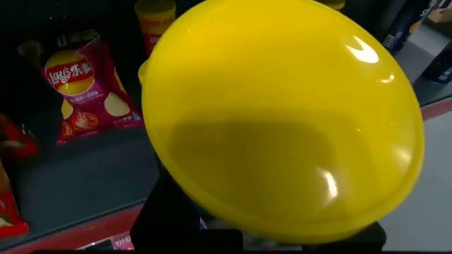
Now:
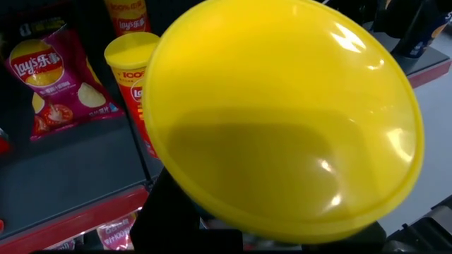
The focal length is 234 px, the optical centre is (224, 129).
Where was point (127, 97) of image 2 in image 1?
hidden
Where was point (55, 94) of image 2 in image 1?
[84, 102]
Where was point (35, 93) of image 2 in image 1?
[65, 100]
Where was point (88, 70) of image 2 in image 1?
[116, 80]
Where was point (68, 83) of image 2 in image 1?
[96, 92]
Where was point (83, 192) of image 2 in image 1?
[103, 200]
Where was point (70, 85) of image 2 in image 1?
[98, 94]
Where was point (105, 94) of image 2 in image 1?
[129, 104]
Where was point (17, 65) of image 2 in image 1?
[51, 73]
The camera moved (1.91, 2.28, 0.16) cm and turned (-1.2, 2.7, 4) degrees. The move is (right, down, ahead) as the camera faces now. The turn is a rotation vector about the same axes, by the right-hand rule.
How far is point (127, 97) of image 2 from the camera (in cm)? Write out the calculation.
Same point in image 1: hidden, so can't triangulate
Depth ≈ 30.0 cm
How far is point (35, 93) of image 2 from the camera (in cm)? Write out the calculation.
Same point in image 1: (65, 100)
Lens distortion: small
With the camera's turn undone = (65, 100) rotated by (1.2, -2.7, -4) degrees = (46, 106)
Parallax in y = 106 - 93 = 13 px
Pixels from centre = 106 - 129 = -23 px
Depth = (focal length × move down - pixels from centre × move ahead) / parallax = (234 × 2.28 - (-23) × 0.16) / 13 = (533.52 - (-3.68)) / 13 = 537.2 / 13 = 41.3 cm
